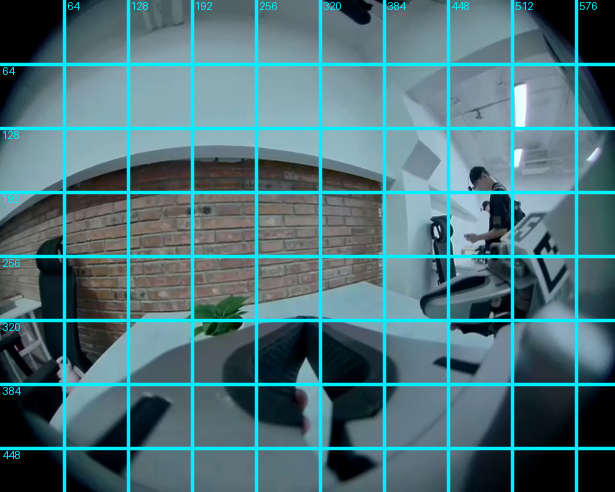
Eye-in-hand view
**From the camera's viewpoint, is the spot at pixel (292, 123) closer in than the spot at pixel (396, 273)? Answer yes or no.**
yes

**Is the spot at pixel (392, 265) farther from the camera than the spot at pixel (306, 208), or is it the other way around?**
the spot at pixel (392, 265)

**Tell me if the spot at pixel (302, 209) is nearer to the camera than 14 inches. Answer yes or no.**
no

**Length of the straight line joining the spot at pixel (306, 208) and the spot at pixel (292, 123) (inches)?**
16.2 inches

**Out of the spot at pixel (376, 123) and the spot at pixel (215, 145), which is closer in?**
the spot at pixel (215, 145)

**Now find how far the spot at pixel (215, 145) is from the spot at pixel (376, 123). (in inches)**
39.2 inches

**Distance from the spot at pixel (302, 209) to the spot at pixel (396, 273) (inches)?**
29.8 inches

